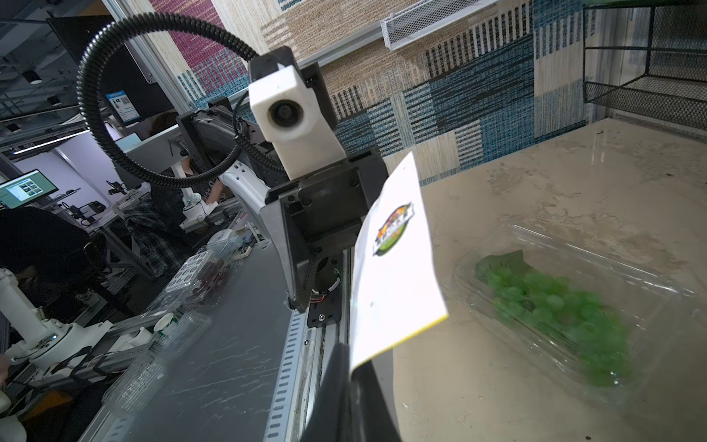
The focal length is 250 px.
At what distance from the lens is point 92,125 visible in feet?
0.565

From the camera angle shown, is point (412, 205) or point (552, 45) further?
point (552, 45)

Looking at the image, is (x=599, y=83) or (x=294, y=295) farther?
(x=599, y=83)

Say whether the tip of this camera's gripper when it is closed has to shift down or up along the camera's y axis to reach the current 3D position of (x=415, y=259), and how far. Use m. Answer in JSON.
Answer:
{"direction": "up", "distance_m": 0.039}

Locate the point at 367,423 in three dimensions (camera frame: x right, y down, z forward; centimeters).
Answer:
(0.5, 4.7, 6.1)

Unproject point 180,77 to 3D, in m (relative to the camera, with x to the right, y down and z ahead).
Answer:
(-0.439, -0.343, 0.644)

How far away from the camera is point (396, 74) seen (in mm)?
642

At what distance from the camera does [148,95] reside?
69.4 cm

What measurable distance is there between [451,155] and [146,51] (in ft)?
2.776

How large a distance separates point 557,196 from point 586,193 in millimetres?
44

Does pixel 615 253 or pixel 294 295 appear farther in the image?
pixel 615 253

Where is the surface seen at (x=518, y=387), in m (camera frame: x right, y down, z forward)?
(0.205, 0.190, 0.299)

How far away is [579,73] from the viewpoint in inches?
24.88

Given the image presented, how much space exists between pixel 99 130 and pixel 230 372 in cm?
46.7

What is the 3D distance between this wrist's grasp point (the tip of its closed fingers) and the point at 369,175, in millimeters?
134

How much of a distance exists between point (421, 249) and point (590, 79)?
0.855 meters

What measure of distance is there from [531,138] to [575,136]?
10.1cm

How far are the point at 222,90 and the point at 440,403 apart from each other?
783 mm

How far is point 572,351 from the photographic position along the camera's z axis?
291 mm

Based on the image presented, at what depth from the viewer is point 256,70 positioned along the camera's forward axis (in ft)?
0.499

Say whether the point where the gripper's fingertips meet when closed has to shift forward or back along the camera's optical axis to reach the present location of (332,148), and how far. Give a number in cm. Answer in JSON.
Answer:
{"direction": "forward", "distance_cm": 10.8}

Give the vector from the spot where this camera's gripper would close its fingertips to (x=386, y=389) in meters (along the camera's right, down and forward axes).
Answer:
(0.053, 0.178, 0.262)

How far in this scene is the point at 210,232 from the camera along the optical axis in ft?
4.426

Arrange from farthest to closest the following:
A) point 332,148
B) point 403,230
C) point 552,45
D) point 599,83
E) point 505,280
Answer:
1. point 552,45
2. point 599,83
3. point 505,280
4. point 332,148
5. point 403,230

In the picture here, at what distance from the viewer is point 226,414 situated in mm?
426

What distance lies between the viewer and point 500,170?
0.643 meters

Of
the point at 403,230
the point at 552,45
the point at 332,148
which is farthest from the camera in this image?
the point at 552,45
